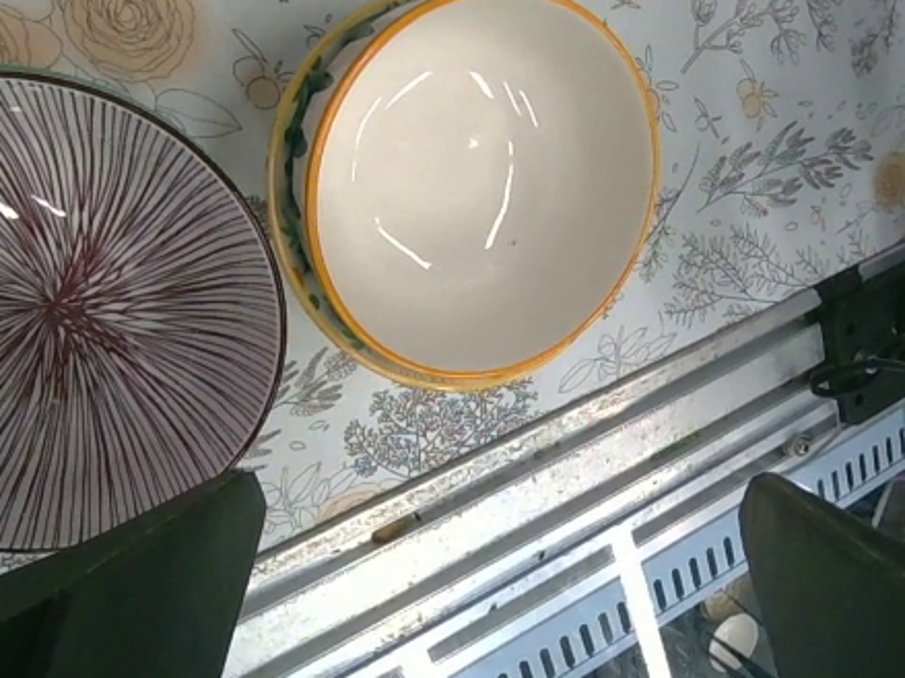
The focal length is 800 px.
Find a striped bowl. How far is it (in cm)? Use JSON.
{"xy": [52, 314], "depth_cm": 22.5}
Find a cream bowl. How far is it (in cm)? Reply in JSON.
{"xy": [481, 182], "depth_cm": 26.4}
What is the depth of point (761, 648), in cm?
43.6
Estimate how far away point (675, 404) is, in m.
0.373
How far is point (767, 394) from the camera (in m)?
0.402
